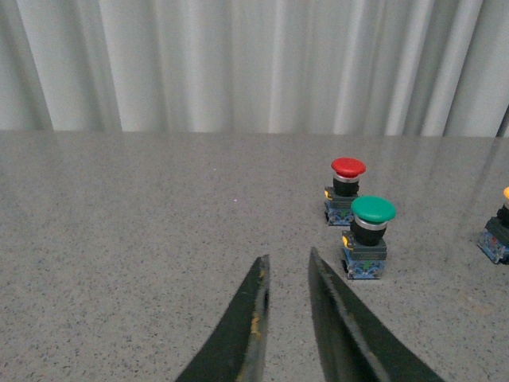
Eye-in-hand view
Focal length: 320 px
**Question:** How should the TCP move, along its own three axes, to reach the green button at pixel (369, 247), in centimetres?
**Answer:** 10 centimetres right, 12 centimetres down, 15 centimetres forward

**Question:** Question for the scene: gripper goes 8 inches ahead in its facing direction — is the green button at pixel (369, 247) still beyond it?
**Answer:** no

